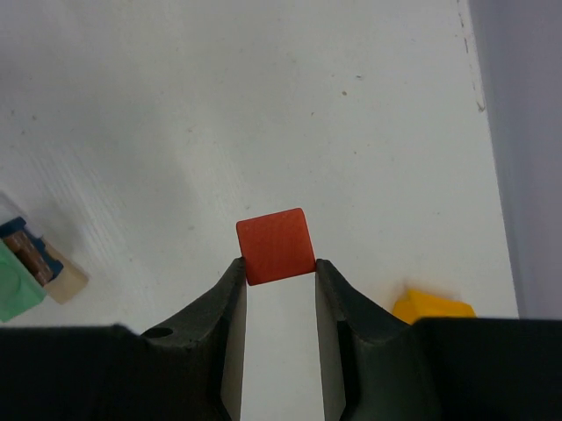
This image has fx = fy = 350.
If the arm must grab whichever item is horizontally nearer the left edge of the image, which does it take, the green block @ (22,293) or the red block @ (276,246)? the green block
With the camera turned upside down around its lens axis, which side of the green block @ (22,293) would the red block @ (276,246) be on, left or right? left
